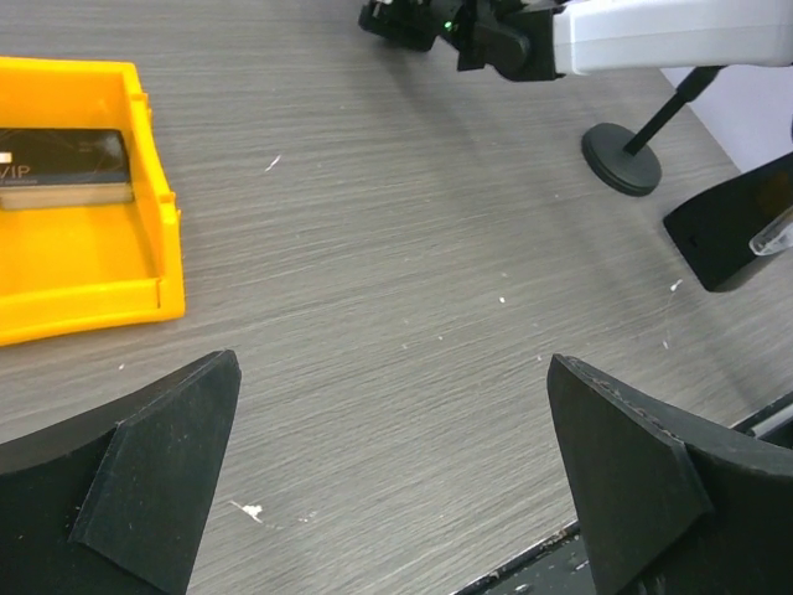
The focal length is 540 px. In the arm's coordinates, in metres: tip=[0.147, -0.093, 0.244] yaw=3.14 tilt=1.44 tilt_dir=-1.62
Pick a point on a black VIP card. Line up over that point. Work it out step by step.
Black VIP card: pixel (31, 155)
Going straight down, the gripper lands at: (269, 517)
Offset right in the image ≈ -0.196 m
Offset up in the image ≈ 0.220 m
Image right, in the arm's axes = (cos(yaw), sin(yaw)) = (cos(3.14), sin(3.14)) = (-1.000, 0.002)
Image up, in the arm's axes = (-sin(yaw), cos(yaw)) = (-0.002, -1.000)
Move = offset right · image right + offset up · image up = -0.196 · (-1.000, 0.002) + 0.220 · (-0.002, -1.000) = (0.196, -0.220) m
New position = tip + move = (0.147, -0.093) + (0.196, -0.220) = (0.343, -0.313) m
Length of the move = √(0.196² + (-0.220)²) = 0.295 m
Already lined up (within 0.02 m)? 0.295 ≥ 0.02, so no
